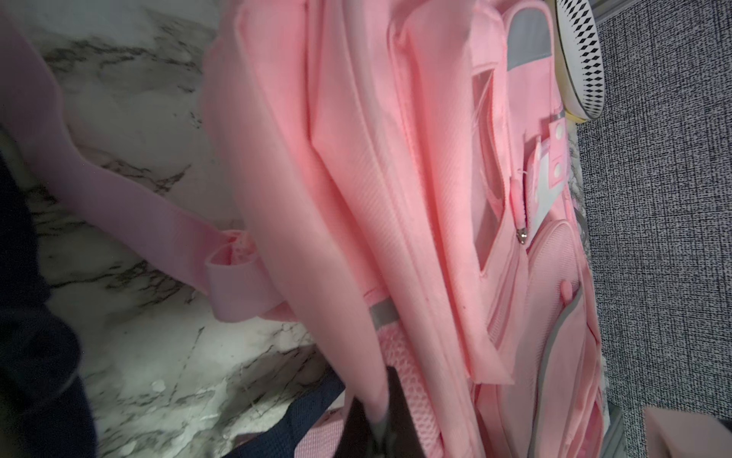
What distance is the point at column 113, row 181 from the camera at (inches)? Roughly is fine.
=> Approx. 4 inches
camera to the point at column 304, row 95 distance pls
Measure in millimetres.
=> Approx. 69 millimetres
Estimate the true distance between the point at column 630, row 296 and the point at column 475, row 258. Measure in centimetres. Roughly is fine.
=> Approx. 62 centimetres
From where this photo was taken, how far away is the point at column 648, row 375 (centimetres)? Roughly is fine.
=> Approx. 49 centimetres
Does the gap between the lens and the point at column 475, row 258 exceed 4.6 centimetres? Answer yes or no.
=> Yes
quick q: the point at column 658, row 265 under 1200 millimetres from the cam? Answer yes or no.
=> Yes
